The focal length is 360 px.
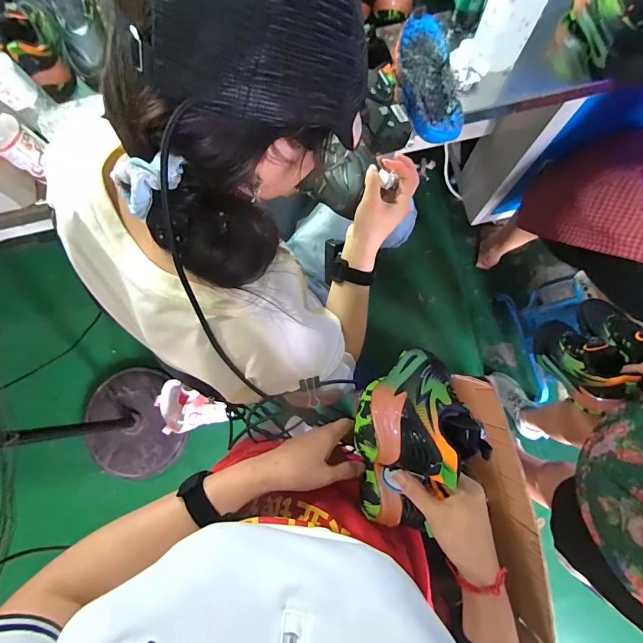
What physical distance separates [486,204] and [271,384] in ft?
3.542

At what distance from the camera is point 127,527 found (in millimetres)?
340

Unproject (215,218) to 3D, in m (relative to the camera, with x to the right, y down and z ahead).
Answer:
(-0.085, -0.083, 0.293)

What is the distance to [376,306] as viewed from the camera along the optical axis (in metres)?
1.395

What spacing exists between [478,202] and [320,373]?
1.052m

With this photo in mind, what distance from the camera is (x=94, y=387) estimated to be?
4.706 ft

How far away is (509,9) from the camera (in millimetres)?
601

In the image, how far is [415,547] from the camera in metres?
0.451

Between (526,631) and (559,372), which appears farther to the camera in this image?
(526,631)

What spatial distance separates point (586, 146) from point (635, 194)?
183 millimetres

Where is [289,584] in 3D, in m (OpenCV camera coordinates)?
(-0.020, 0.170, 0.235)

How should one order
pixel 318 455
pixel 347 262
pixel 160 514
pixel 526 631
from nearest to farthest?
1. pixel 160 514
2. pixel 318 455
3. pixel 347 262
4. pixel 526 631

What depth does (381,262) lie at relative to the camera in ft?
4.546

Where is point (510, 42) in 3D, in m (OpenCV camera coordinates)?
(0.335, -0.494, 0.645)

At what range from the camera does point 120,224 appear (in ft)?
1.165

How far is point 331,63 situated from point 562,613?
182.7 centimetres

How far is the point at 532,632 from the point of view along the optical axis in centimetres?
82.9

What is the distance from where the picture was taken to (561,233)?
0.929m

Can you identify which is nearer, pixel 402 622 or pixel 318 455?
pixel 402 622

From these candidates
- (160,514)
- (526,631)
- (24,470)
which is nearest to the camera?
(160,514)

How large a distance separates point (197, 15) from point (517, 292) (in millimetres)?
1324

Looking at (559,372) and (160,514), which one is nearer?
(160,514)

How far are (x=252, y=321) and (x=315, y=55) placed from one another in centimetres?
21.7
